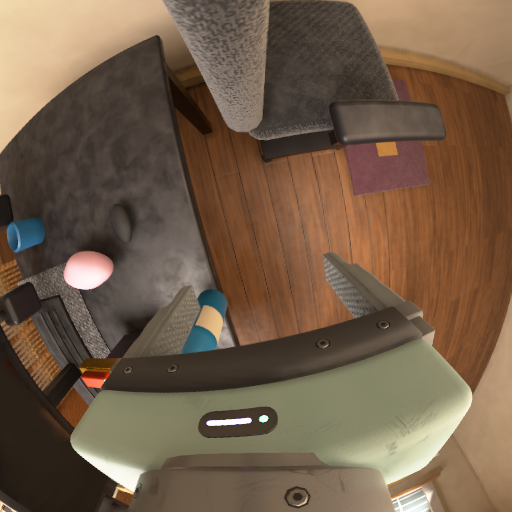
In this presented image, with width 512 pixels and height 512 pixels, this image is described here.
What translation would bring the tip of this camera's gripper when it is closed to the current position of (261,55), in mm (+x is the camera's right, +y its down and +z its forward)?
(4, -271, 17)

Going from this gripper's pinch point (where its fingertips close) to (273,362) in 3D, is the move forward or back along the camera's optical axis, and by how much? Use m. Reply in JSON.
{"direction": "back", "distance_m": 0.123}

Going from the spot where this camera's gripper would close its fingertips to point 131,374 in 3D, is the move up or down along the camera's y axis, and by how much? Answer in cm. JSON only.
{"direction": "down", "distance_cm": 2.1}

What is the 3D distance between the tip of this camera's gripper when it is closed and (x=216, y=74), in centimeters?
25.8

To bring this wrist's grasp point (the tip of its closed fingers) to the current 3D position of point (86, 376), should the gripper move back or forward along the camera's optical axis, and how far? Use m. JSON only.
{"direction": "forward", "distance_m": 0.161}

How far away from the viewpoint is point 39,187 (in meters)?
0.40

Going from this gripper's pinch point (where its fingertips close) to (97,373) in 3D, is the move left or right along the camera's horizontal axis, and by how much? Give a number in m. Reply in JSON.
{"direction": "left", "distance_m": 0.343}

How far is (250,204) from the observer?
115.2 centimetres

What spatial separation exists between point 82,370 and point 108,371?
0.318ft

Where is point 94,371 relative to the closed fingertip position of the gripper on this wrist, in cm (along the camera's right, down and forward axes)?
(-35.8, 23.2, 17.7)

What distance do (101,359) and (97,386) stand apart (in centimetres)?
6.6

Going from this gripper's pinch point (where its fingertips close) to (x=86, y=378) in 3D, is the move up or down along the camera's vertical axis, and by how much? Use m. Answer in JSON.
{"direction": "down", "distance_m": 0.245}

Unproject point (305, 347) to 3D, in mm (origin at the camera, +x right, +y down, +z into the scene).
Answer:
(15, 28, 64)

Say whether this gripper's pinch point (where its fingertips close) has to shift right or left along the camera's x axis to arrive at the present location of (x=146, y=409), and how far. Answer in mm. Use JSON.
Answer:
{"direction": "left", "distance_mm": 34}

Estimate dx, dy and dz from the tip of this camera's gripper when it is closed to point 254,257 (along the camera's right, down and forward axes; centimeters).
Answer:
(-1.1, -1.4, 104.7)

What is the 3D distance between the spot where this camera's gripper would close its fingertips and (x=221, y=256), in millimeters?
1065

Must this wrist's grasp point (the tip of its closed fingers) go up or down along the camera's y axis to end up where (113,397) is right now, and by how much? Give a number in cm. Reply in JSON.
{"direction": "down", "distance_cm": 2.4}

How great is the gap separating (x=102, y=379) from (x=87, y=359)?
104mm

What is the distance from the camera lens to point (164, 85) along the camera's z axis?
1.146ft

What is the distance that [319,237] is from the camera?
3.928 feet
